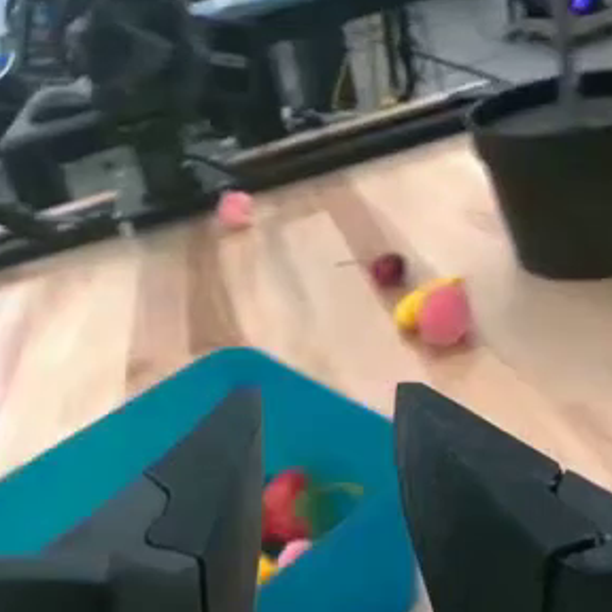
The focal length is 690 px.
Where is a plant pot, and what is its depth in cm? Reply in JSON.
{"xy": [581, 168], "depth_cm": 37.1}
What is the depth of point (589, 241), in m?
0.399
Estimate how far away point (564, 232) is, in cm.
40.1
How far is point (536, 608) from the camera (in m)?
0.061
